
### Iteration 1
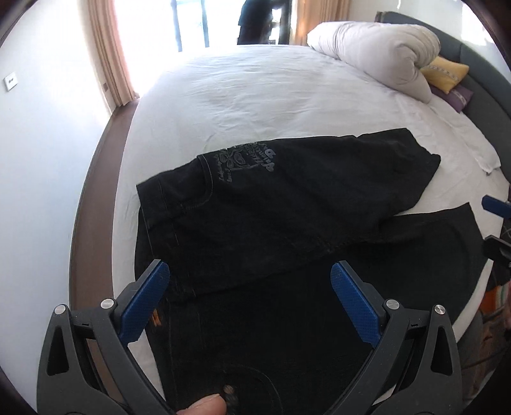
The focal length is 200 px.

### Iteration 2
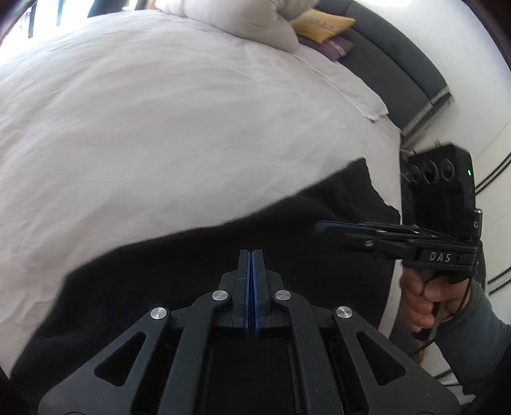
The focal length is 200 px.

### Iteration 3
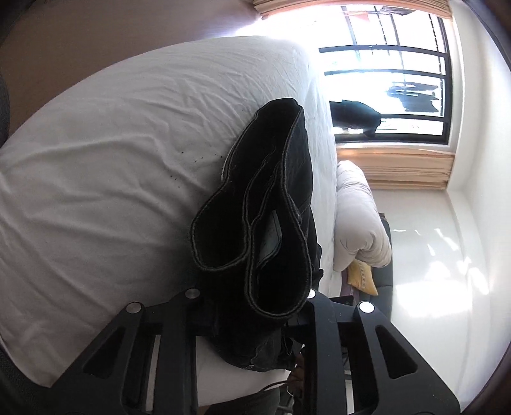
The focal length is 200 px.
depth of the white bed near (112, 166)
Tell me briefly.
The white bed near (112, 166) sits about 0.071m away.
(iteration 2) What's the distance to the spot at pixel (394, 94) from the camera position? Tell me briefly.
Approximately 0.871m.
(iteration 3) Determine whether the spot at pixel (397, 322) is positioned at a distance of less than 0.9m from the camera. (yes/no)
no
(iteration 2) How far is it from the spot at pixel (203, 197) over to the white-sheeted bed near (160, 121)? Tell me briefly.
The distance is about 0.130m.
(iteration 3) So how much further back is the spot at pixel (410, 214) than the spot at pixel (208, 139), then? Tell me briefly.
The spot at pixel (410, 214) is 1.827m farther back.
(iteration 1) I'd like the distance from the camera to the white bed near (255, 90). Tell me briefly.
I'd estimate 0.535m.
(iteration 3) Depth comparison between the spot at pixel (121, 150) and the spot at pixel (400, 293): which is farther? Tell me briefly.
Farther: the spot at pixel (400, 293)
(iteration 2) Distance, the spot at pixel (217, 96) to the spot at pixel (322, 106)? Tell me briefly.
Somewhere around 0.364m.
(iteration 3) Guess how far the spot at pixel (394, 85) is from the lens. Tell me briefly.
The camera is 1.557m from the spot at pixel (394, 85).
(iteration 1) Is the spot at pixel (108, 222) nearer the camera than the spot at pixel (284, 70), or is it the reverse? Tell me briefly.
That's the spot at pixel (284, 70).
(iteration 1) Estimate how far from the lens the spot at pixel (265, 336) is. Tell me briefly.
Its depth is about 0.172m.
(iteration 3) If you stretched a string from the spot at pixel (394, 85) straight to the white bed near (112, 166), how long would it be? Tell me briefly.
They're about 2.738m apart.
